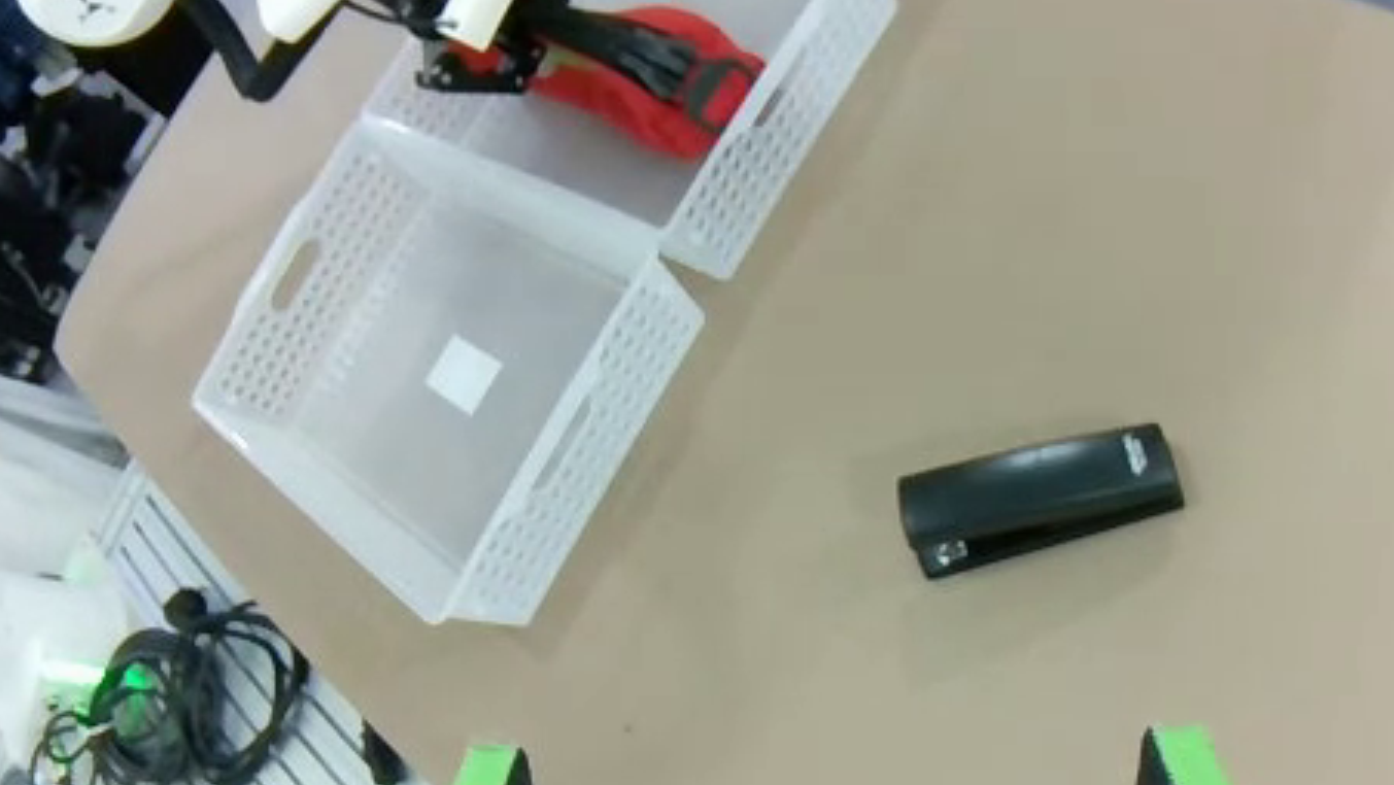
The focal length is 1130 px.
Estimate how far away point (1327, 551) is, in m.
0.435
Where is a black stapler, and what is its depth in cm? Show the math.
Position in the image: (975, 514)
Opposite edges: (907, 531), (1169, 456)
Size in pixels = sqrt((1169 - 907)^2 + (531 - 456)^2) = 273 px
Actual size: about 11.2 cm
Depth = focal length * actual size / size in pixels = 1130 * 11.2 / 273 = 46.4 cm
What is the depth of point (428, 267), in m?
0.693
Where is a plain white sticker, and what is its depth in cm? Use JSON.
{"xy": [465, 369], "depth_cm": 65.1}
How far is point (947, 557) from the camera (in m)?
0.488
